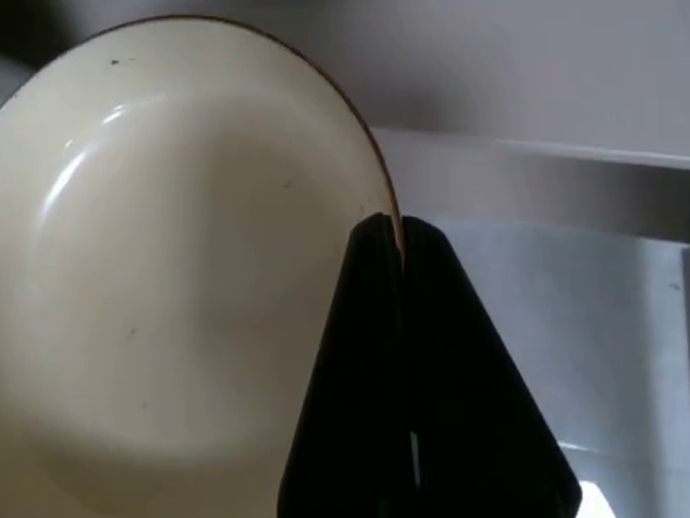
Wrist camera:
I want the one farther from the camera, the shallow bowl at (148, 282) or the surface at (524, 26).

It would be the surface at (524, 26).

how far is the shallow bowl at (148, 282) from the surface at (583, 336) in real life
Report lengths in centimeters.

The distance is about 53.1 centimeters.

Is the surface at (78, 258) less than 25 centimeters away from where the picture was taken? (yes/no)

Yes

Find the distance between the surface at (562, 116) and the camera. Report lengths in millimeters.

That's 217 millimeters.

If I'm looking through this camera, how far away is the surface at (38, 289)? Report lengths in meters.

0.162 meters from the camera.

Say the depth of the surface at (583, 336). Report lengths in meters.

Roughly 0.578 meters from the viewpoint.

